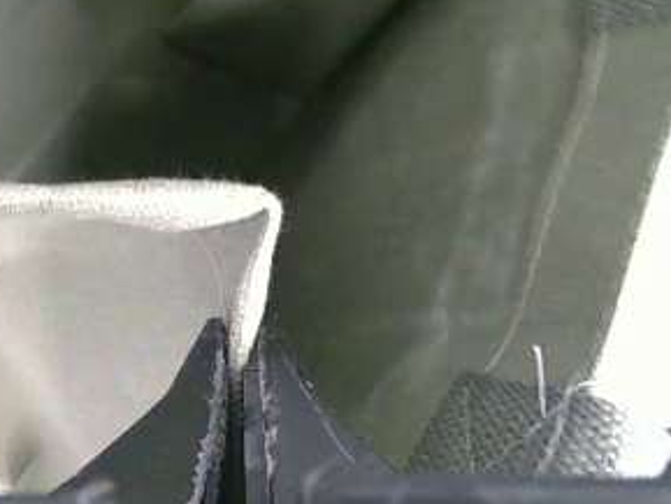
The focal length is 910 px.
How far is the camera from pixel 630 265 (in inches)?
7.50

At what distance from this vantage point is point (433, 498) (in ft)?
0.113

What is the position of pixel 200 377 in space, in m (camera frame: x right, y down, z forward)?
(-0.018, 0.016, 0.119)

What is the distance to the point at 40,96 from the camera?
1.238 ft

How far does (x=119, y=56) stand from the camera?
1.247ft

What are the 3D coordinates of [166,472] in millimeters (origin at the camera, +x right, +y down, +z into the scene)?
(-16, 21, 86)

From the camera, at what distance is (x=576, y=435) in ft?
0.578

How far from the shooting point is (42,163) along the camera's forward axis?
0.385m

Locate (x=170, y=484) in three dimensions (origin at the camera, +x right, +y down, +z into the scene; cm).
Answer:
(-1.5, 2.1, 8.3)

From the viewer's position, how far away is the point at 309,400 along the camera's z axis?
4.32 inches

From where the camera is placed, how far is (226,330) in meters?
0.138

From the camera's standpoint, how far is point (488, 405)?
199 mm
